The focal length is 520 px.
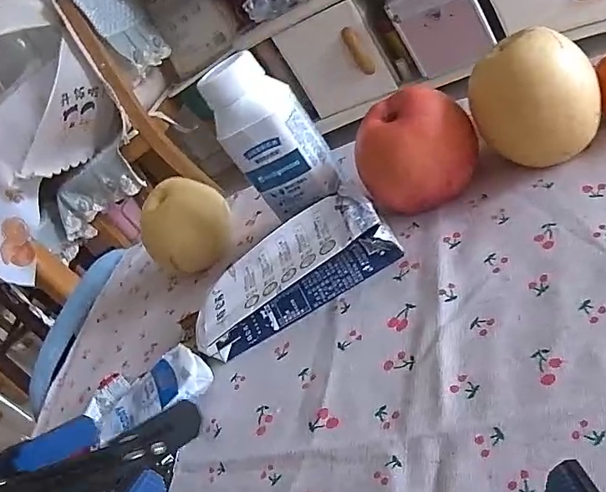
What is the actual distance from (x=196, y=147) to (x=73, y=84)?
0.46 metres

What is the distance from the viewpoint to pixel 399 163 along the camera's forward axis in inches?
11.32

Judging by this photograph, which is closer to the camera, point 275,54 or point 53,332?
point 53,332

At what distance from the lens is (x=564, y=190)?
25.9 cm

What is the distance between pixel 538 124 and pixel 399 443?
0.604 ft

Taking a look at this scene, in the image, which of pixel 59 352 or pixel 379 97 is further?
pixel 379 97

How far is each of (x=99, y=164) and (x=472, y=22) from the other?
1093 mm

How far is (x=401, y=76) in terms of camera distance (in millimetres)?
1338

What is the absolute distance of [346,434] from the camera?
230mm

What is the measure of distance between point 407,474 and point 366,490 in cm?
2.0

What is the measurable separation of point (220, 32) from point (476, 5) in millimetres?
743

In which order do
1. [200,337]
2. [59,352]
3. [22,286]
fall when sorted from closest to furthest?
[200,337]
[59,352]
[22,286]

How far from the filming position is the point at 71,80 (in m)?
1.25

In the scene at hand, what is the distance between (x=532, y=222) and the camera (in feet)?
0.84

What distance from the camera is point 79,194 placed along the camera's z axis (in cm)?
151.2

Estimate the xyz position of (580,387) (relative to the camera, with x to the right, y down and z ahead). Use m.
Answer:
(0.109, 0.053, 0.177)

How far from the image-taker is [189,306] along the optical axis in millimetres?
410

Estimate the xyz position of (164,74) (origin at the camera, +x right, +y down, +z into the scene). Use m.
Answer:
(-0.460, -0.573, 1.597)

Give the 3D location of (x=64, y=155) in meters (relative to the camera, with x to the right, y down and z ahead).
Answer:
(-0.677, -0.276, 1.347)

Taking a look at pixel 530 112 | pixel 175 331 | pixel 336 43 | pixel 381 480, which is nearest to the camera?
pixel 381 480

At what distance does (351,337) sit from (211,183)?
4.394 feet

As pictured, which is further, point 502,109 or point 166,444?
point 502,109

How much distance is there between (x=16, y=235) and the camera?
132.1cm
